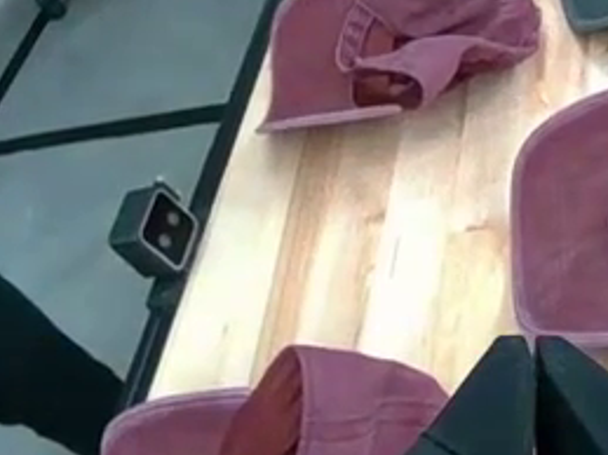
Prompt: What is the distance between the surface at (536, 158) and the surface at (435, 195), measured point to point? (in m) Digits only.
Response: 0.085

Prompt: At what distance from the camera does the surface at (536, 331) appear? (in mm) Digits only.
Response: 381

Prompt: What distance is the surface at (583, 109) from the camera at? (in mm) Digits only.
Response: 406

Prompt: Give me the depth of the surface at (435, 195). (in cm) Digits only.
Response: 49.3

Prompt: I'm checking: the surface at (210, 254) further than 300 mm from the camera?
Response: yes

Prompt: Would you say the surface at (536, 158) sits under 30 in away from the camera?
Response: yes

